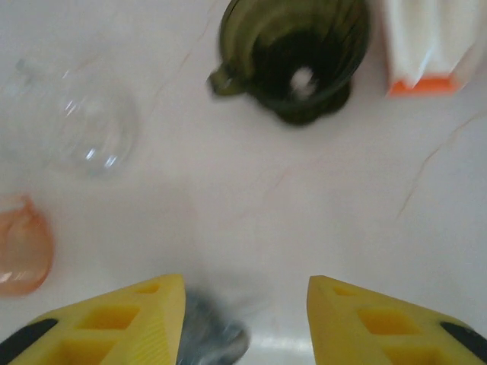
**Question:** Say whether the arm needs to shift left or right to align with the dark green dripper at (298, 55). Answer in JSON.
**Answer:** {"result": "right"}

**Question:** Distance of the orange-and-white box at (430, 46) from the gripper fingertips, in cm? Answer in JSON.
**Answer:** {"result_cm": 21.4}

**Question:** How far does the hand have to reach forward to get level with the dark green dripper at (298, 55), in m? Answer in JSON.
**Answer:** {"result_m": 0.223}

